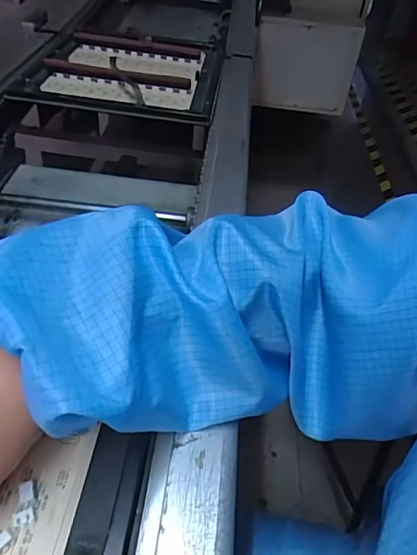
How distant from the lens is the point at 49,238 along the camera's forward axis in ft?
0.826

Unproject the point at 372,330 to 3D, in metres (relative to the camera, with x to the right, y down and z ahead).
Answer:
(0.095, 0.031, 0.271)

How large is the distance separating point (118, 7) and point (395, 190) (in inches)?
48.71

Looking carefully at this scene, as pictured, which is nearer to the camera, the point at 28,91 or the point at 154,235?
the point at 154,235

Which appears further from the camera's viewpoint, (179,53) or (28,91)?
(179,53)

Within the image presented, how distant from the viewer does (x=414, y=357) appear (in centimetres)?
26.5

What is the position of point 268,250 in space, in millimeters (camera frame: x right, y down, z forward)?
(37, -17, 290)

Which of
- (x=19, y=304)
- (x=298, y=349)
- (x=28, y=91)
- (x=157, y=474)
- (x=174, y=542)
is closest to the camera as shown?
(x=19, y=304)

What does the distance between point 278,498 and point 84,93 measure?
88.4 centimetres

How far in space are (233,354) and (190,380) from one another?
3.5 centimetres

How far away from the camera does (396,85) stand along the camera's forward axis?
2.299 meters

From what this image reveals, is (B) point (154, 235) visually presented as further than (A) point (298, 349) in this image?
No

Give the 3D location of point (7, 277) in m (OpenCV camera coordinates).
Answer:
(-0.092, 0.000, 0.218)

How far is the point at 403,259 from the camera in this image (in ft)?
0.891

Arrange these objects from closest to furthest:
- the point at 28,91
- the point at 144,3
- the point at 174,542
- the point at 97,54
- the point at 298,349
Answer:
the point at 174,542 < the point at 298,349 < the point at 28,91 < the point at 97,54 < the point at 144,3

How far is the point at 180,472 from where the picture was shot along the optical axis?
265mm

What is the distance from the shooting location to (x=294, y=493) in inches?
40.57

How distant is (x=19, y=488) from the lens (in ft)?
0.841

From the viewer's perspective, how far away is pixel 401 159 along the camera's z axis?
1.950 metres

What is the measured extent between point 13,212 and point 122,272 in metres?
0.417

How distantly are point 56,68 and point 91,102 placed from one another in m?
0.095

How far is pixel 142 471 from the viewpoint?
271 mm

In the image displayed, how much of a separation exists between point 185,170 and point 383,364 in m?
0.876
